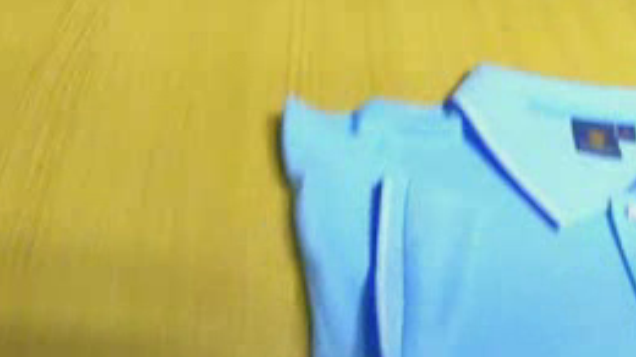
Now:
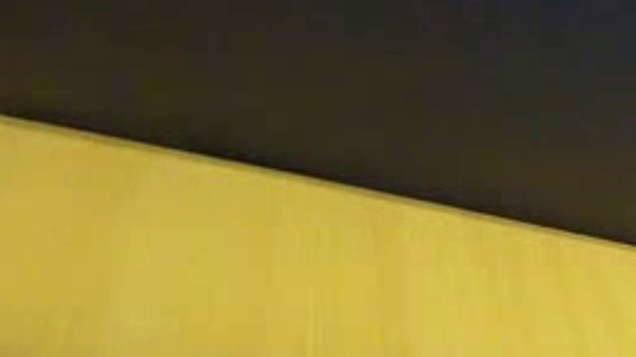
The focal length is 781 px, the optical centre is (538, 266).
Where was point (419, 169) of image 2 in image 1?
out of view
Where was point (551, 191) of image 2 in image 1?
out of view
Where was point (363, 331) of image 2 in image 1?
[352, 31]
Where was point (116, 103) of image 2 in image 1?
out of view
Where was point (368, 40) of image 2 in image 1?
out of view
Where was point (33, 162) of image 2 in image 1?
out of view
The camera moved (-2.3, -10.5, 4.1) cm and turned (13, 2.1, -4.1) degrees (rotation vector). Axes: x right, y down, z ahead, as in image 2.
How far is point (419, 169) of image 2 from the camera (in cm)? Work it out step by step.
Match in image 1: out of view, so can't triangulate
Depth ~ 46.4 cm
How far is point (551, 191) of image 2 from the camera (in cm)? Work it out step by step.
Match in image 1: out of view, so can't triangulate
Depth ~ 49.8 cm
